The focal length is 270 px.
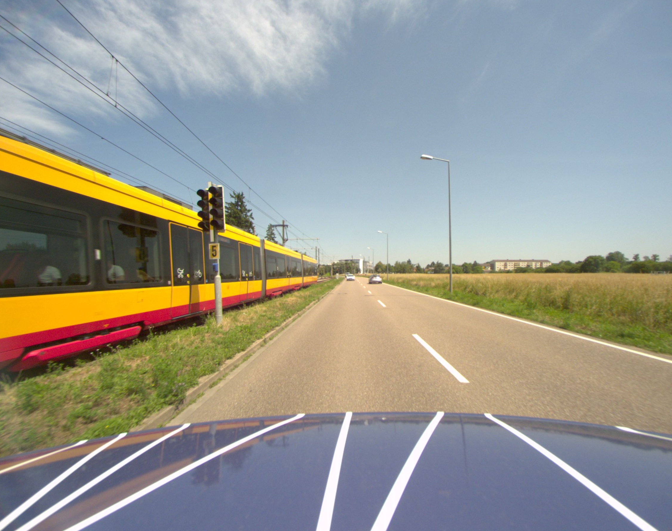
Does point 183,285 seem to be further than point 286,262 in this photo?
No

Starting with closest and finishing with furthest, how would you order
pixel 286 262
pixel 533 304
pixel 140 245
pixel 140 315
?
pixel 140 315, pixel 140 245, pixel 533 304, pixel 286 262

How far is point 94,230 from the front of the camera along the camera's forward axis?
5.00 metres

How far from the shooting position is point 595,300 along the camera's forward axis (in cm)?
829

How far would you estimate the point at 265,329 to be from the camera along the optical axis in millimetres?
7460

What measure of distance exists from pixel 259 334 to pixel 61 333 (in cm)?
353

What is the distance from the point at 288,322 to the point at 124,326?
4.42m

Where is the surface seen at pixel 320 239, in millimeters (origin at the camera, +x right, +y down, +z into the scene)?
(-2476, -4433, 46883)

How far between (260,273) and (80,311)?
8.71m

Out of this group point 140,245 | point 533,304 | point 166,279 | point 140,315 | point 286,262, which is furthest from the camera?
point 286,262

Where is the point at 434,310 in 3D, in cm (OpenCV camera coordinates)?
(425, 193, 1132)

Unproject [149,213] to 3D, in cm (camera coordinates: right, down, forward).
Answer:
(-409, -112, 627)

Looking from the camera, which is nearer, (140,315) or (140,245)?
(140,315)

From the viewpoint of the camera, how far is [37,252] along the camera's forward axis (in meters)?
6.32

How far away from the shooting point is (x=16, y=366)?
12.4 ft

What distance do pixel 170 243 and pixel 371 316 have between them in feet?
22.5

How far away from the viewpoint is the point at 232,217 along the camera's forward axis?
245 feet

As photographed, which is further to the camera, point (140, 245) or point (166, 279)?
point (140, 245)

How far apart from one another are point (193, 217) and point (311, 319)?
5190 millimetres

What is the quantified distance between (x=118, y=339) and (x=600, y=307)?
12155mm

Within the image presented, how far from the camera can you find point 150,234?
6.29 m

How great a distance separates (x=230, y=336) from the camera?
21.1ft

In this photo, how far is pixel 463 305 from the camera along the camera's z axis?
12.6 meters
